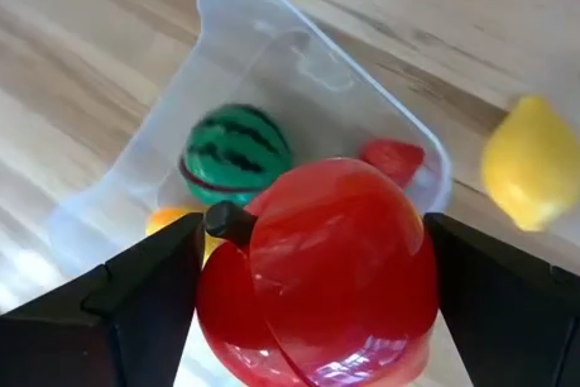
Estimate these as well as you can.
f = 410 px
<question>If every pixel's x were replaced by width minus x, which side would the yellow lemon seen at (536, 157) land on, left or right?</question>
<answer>Left.</answer>
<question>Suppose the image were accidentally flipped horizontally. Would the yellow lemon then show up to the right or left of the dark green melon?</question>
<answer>Left.</answer>
